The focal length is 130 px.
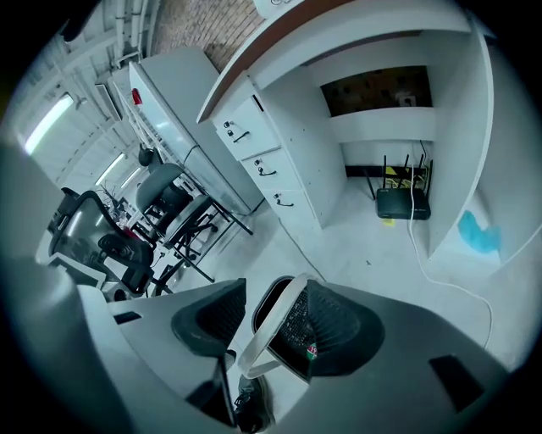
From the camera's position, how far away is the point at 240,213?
3.719 ft

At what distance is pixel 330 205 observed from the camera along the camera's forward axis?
682 mm

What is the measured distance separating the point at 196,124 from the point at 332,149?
0.855 meters

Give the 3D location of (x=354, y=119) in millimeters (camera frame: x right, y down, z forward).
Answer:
(389, -484, 469)

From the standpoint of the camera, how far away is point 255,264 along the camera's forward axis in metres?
0.731

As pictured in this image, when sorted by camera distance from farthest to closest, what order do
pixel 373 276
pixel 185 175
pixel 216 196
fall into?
pixel 216 196, pixel 185 175, pixel 373 276

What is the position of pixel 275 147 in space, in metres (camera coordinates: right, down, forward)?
(0.004, -0.245, 0.406)

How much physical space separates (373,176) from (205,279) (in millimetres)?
1396

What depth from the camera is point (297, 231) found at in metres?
0.740

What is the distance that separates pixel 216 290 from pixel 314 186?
1.790ft

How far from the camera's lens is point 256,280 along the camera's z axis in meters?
0.648

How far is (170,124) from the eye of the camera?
1.872 feet

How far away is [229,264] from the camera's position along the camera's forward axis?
0.836 metres

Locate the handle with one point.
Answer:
(273, 335)

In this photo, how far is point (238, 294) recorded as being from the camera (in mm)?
83

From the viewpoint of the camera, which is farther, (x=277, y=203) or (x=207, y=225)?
(x=207, y=225)

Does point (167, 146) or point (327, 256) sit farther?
point (167, 146)

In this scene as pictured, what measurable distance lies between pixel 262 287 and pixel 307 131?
741 millimetres
